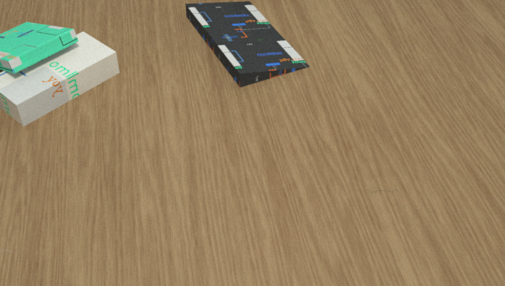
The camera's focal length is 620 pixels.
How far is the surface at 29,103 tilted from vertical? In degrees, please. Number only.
0
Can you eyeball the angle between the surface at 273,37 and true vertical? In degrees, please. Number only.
78
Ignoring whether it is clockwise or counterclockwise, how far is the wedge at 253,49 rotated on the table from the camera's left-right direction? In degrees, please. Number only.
64
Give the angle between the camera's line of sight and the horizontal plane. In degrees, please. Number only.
43
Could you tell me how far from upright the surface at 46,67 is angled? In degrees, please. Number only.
90
